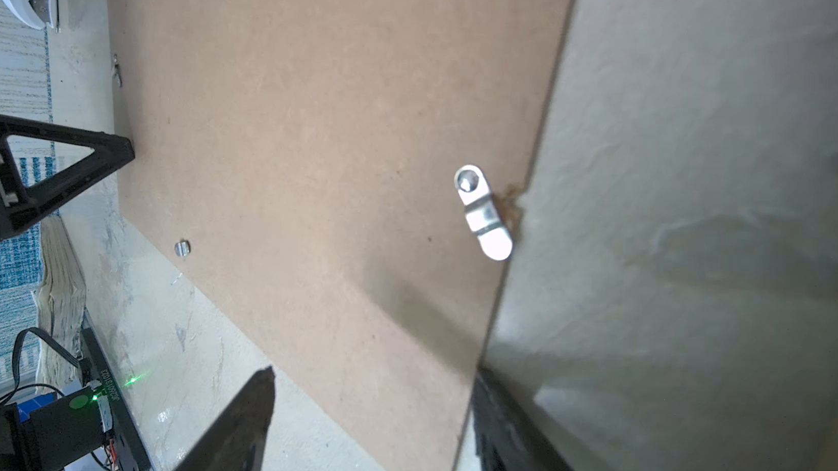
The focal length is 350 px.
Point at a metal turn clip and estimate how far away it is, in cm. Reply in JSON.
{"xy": [482, 213], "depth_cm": 9.0}
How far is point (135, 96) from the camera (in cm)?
23.6
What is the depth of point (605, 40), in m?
0.069
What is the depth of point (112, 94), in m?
0.267
